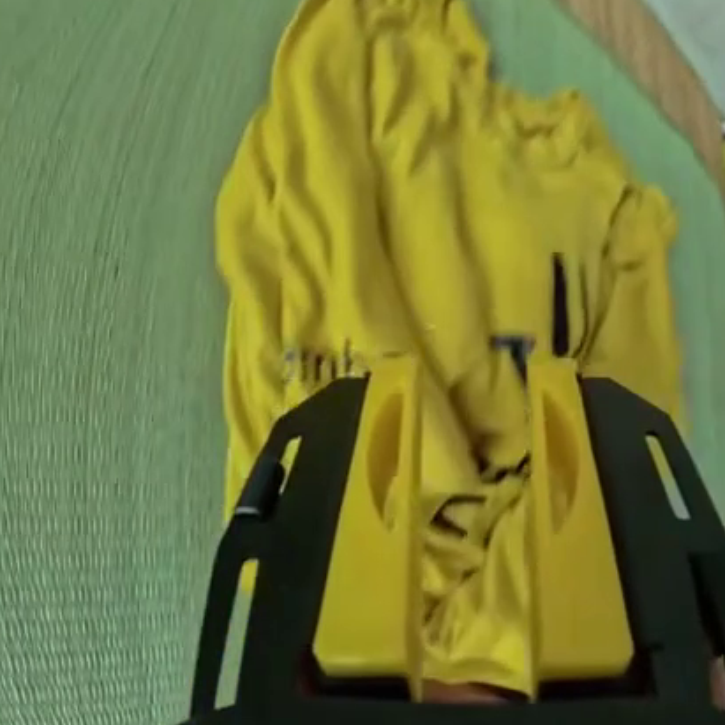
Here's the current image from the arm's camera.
Q: 100 mm — is pixel (143,27) closer than that to the camera?
A: no
Q: the depth at pixel (441,157)?
A: 285 mm
Q: Along the viewing direction, how far away is pixel (119,52)?
A: 191 mm
